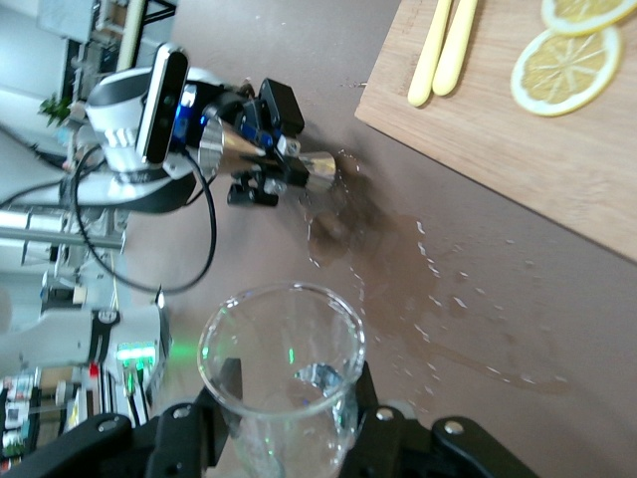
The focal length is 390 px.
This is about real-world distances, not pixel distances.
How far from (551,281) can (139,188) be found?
0.35m

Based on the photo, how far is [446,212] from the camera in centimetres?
31.0

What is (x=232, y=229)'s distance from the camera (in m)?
0.65

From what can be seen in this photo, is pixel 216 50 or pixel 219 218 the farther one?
pixel 216 50

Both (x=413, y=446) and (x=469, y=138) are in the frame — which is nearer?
(x=413, y=446)

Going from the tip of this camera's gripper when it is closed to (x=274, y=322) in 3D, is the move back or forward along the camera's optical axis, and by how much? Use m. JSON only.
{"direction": "forward", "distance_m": 0.028}

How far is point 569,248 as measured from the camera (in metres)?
0.23

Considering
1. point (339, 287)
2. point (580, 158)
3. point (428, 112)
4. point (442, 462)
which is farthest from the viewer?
point (339, 287)

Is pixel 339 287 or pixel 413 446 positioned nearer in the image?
pixel 413 446

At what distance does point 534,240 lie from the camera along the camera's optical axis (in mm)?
252

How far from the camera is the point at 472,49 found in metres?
0.29

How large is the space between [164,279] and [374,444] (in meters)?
0.94

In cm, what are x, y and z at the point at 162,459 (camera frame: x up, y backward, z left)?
(-5.2, -9.0, 3.7)

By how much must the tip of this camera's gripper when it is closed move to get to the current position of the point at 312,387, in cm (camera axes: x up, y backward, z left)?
(-0.7, -1.1, -0.7)

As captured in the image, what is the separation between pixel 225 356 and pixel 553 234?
0.694ft

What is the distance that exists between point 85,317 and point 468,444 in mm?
907

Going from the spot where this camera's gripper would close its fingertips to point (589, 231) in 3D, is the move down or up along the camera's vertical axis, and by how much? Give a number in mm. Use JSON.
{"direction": "up", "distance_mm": 65}

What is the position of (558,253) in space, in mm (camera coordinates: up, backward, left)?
(-8, -239, -149)

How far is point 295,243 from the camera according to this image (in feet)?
1.60

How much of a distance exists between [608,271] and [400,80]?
0.23 metres

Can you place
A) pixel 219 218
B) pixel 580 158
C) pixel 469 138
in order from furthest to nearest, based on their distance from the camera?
pixel 219 218
pixel 469 138
pixel 580 158

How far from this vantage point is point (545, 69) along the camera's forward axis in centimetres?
23.7

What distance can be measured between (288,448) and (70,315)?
832 millimetres

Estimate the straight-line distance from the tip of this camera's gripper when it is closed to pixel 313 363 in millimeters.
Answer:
19

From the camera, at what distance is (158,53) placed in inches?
11.26

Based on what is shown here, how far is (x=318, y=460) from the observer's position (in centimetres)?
15.2

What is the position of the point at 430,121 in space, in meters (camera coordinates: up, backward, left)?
(0.096, -0.312, -0.089)
